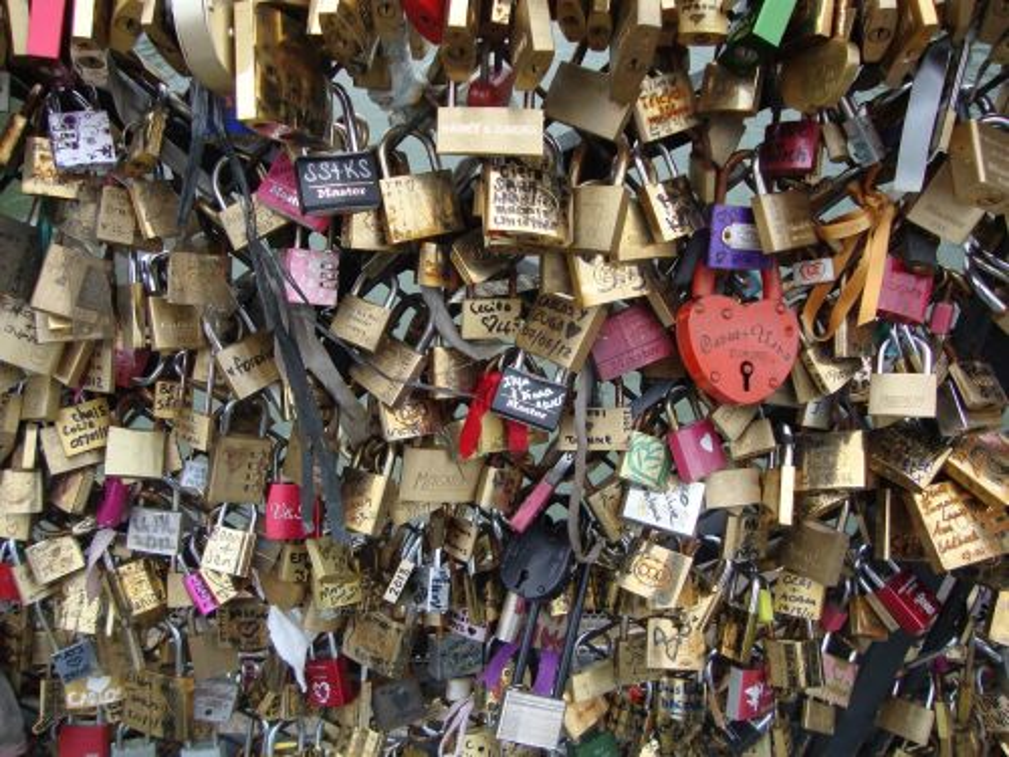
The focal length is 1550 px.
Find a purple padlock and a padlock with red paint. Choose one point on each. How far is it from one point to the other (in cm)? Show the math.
Purple padlock: pixel (733, 227), depth ≈ 84.0 cm
Padlock with red paint: pixel (737, 340), depth ≈ 84.6 cm
Difference across the image ≈ 6.1 cm
Depth difference = 84.6 - 84.0 = 0.6 cm
Straight-line distance = √(difference across the image² + depth difference²) = √(6.1² + 0.6²) = 6.1 cm
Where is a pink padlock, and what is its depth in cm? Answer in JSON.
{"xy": [693, 441], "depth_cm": 88.6}
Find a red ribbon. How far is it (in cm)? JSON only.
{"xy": [477, 412], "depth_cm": 85.8}
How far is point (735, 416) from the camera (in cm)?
88.1
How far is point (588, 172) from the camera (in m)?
0.852
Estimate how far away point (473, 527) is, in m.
0.910
